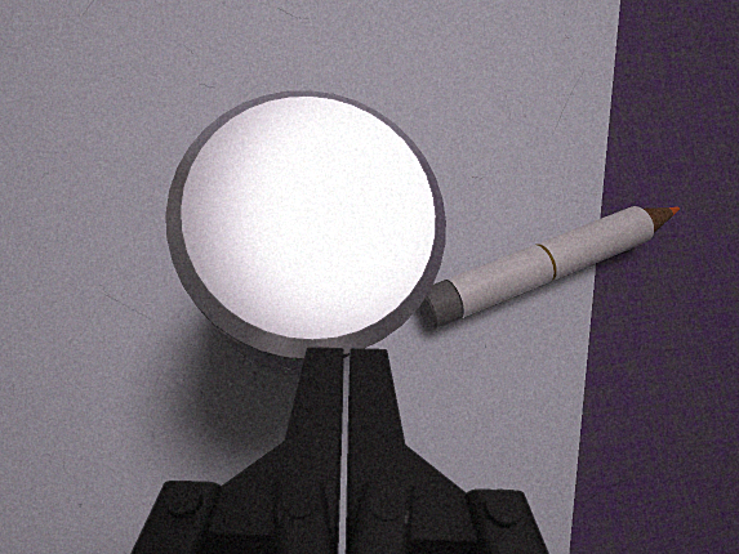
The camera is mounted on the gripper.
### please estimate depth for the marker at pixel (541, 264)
The marker at pixel (541, 264) sits about 24.4 centimetres away.

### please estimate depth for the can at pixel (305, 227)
The can at pixel (305, 227) sits about 12.1 centimetres away.

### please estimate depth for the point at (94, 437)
The point at (94, 437) sits about 21.3 centimetres away.

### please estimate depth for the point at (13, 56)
The point at (13, 56) sits about 24.0 centimetres away.

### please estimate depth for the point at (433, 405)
The point at (433, 405) sits about 24.1 centimetres away.

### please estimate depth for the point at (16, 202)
The point at (16, 202) sits about 22.7 centimetres away.

